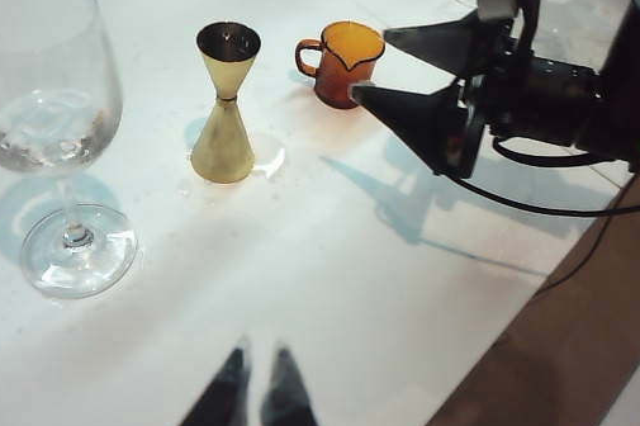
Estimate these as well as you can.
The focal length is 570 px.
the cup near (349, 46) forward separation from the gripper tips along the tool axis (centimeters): 43
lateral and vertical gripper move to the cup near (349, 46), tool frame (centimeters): right: 3 and down: 10
